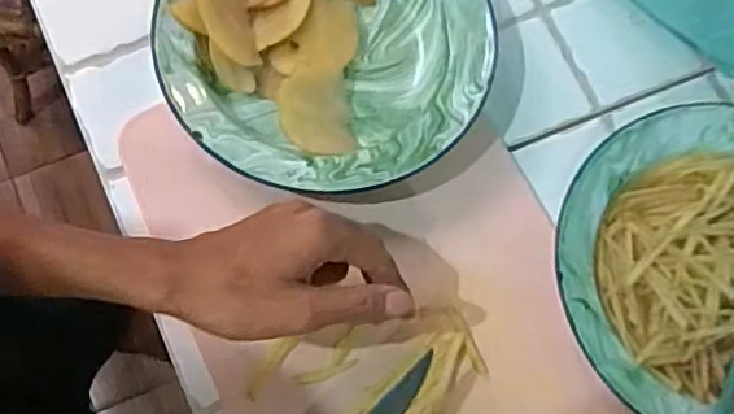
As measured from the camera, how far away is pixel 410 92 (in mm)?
515

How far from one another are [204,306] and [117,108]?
19.4cm

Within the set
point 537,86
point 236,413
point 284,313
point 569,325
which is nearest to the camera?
point 284,313

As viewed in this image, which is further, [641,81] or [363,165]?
[641,81]

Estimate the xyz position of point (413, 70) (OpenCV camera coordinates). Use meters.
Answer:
(0.026, -0.091, 0.521)

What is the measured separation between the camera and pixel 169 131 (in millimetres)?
478

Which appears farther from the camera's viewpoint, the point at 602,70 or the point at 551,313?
the point at 602,70

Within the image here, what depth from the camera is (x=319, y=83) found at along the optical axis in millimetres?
497

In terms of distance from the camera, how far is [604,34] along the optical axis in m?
0.569

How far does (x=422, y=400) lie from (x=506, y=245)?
0.117 m

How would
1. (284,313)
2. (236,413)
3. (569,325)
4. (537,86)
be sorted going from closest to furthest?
(284,313) < (236,413) < (569,325) < (537,86)

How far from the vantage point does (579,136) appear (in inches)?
21.36

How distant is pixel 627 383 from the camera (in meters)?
0.464

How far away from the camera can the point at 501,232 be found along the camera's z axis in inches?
19.86

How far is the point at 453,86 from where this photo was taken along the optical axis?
497 millimetres

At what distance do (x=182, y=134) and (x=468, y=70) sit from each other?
189 millimetres

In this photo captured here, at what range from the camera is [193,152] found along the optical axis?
48.0 centimetres

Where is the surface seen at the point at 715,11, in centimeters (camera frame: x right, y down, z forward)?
(19.7, -11.4, 49.6)

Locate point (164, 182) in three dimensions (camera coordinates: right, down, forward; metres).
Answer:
(-0.137, -0.017, 0.476)

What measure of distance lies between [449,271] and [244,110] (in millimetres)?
170

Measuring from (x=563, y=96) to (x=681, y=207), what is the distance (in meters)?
0.104

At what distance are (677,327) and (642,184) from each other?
0.303 feet
